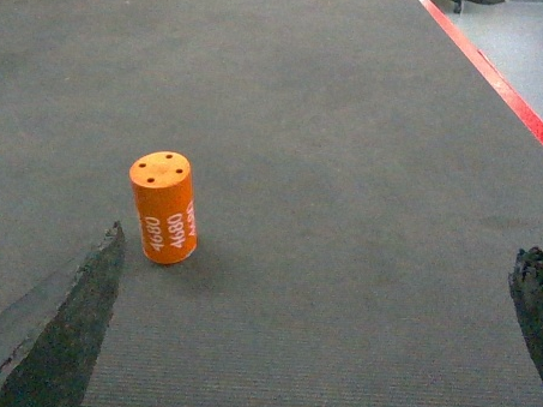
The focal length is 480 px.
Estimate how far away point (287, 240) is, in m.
0.41
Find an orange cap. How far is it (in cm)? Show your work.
Position in the image: (163, 209)
Opposite edges: (156, 153), (177, 263)
Apparent size = sqrt((177 - 156)^2 + (263 - 153)^2) = 112 px
Actual size: about 9.0 cm
Depth = focal length * actual size / apparent size = 480 * 9.0 / 112 = 38.6 cm
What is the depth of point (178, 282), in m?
0.37
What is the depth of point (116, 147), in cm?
53.7
